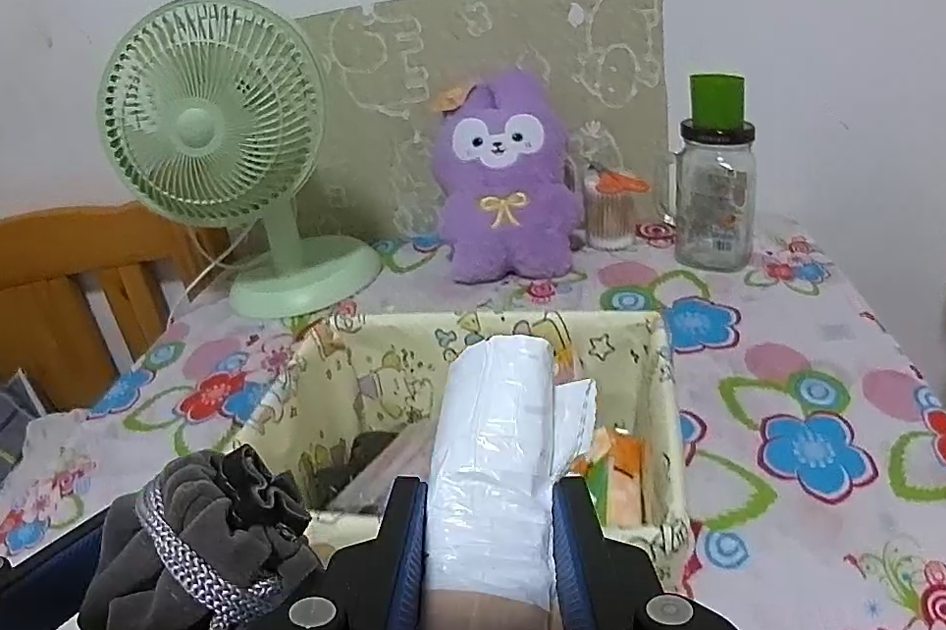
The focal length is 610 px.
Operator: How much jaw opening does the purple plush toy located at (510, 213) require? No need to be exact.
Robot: 12cm
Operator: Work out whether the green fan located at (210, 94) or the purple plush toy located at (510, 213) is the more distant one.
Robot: the purple plush toy
